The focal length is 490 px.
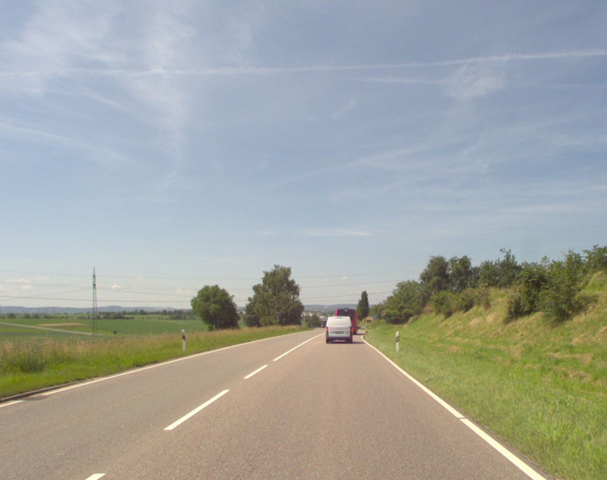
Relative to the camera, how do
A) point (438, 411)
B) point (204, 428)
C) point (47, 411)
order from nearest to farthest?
point (204, 428) < point (438, 411) < point (47, 411)

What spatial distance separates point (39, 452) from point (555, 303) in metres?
18.1

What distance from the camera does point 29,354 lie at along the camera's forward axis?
47.1ft

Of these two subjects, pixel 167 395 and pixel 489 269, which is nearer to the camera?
pixel 167 395

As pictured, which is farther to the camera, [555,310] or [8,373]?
[555,310]

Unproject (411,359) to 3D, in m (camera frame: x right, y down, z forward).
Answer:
(3.83, 4.09, 16.44)

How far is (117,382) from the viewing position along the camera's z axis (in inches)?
479

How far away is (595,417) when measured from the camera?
5.96 meters

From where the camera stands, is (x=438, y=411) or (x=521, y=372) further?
(x=521, y=372)

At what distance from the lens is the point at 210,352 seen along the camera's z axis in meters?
23.4

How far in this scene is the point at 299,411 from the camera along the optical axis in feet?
25.8

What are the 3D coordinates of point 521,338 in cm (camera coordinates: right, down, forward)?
(909, 402, 1938)

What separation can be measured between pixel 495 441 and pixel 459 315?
3194cm

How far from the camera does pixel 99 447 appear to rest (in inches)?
228

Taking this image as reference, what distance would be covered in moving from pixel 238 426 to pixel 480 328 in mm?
22789

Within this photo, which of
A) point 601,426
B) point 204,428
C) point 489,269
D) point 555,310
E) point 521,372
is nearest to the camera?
point 601,426

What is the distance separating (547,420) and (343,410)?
3.26m

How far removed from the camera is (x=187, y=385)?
11410 millimetres

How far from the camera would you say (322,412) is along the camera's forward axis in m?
7.70

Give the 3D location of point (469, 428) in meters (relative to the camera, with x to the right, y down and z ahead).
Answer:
(2.33, 2.57, 6.37)

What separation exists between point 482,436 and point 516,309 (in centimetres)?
1926

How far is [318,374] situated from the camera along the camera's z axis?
526 inches

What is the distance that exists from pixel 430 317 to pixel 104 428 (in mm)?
44328
